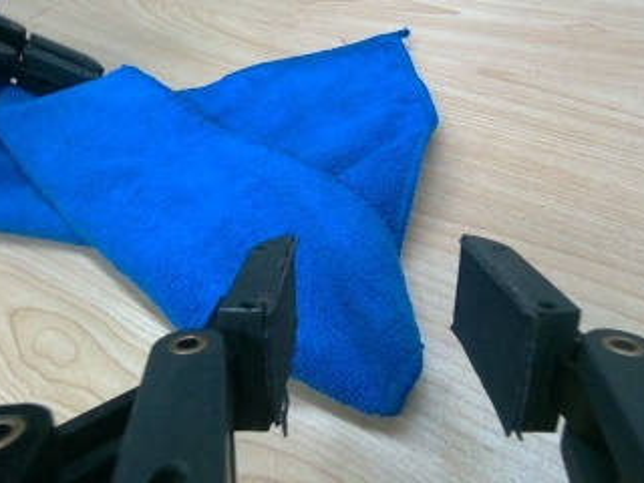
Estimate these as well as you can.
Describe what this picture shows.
A folded blue cloth lies on a light wood-grain surface, with the black jaws of a gripper open around one end of it and another dark gripper-like part at the upper left.
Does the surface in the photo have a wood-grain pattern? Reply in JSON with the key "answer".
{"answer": "yes"}
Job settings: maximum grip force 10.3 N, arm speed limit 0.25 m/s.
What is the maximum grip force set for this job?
10.3 N
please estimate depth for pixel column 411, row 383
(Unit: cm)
13.7
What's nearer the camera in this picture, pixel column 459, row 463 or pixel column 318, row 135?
pixel column 459, row 463
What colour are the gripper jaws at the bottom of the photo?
Black
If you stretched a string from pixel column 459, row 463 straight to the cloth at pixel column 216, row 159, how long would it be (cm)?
15.4
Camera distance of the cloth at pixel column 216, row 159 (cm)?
20.0
